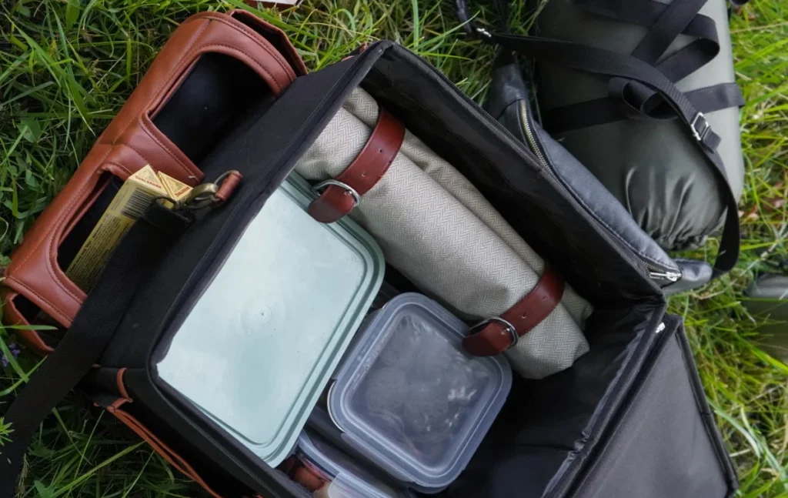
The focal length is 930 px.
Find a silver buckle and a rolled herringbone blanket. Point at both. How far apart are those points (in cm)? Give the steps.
Silver buckle: at (501, 322), depth ≈ 80.0 cm
Rolled herringbone blanket: at (449, 237), depth ≈ 77.5 cm
Gap in the image plane ≈ 8.5 cm
Depth gap = 80.0 - 77.5 = 2.5 cm
Straight-line distance = √(gap in the image plane² + depth gap²) = √(8.5² + 2.5²) = 8.9 cm
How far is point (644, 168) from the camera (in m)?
0.863
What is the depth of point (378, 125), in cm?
73.9
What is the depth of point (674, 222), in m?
0.882
